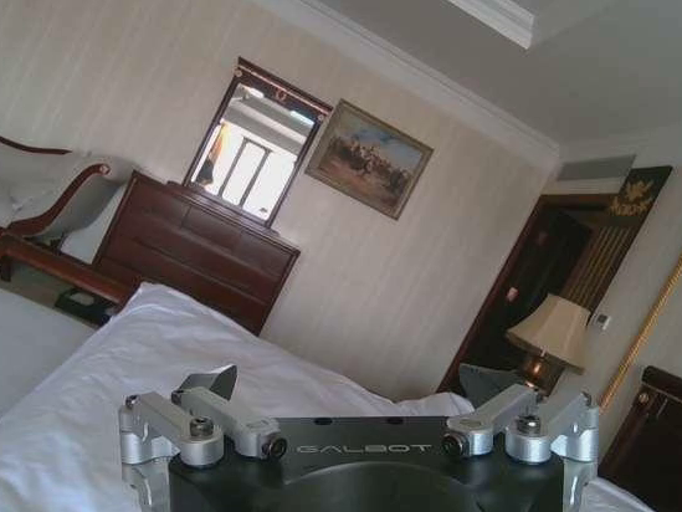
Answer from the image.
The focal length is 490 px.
Input: Tell me how far into the scene the point at (201, 265) sits, measured from the camera. Give it in m.
Output: 2.99 m
Input: Compute the depth of the point at (204, 352) in camera coordinates. Give it in m.
Output: 1.28 m
Input: The point at (542, 87) is how far from the camera in m?
Output: 3.02 m
Input: Estimate the camera's range to the point at (472, 316). Give it in m.
Output: 3.78 m
Input: Estimate the distance between the camera and the point at (657, 5). Give it in m.
Output: 1.98 m
Input: how much further back is the point at (609, 318) compared to the point at (645, 385)
Give it in m.
Output: 0.45 m
